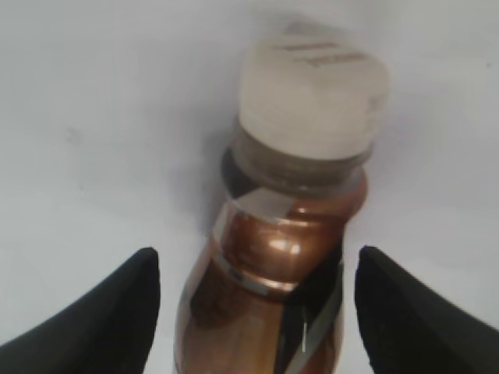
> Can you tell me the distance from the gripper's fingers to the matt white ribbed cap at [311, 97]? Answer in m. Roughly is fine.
0.07m
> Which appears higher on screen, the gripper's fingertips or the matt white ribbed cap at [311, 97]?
the matt white ribbed cap at [311, 97]
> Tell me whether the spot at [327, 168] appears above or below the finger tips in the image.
above
